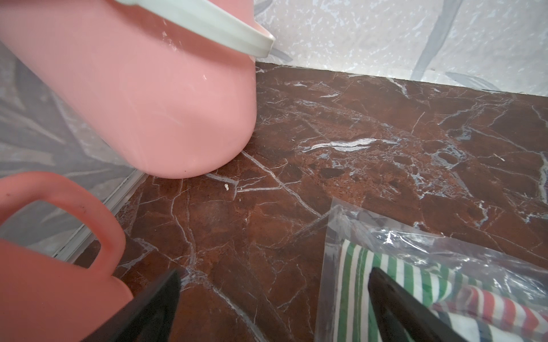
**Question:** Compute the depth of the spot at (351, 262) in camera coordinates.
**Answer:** 0.158 meters

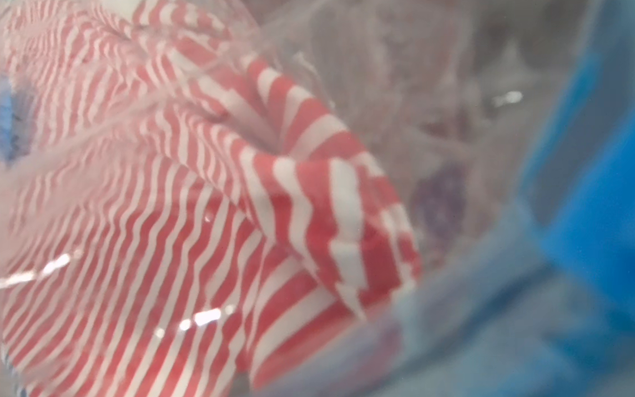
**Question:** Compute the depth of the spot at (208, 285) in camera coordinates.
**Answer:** 0.129 meters

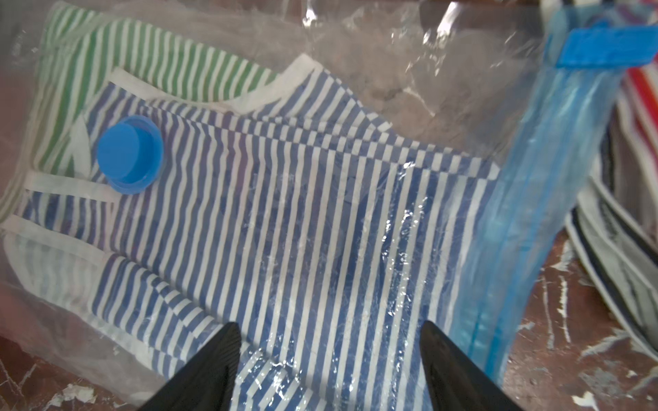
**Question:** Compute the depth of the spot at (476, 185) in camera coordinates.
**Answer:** 0.133 meters

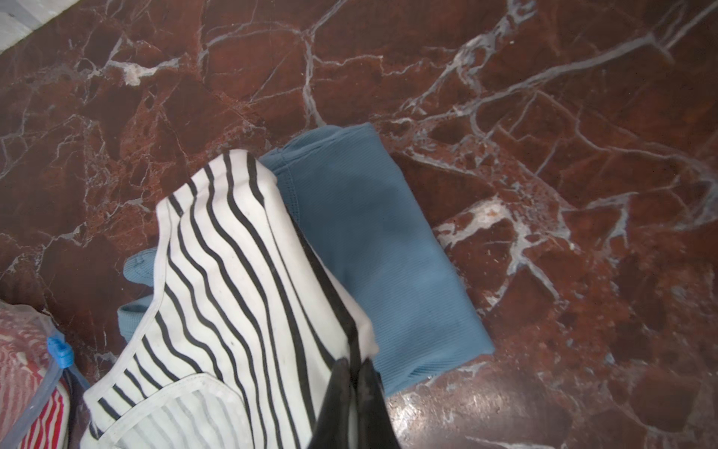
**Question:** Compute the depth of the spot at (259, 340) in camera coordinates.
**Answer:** 0.163 meters

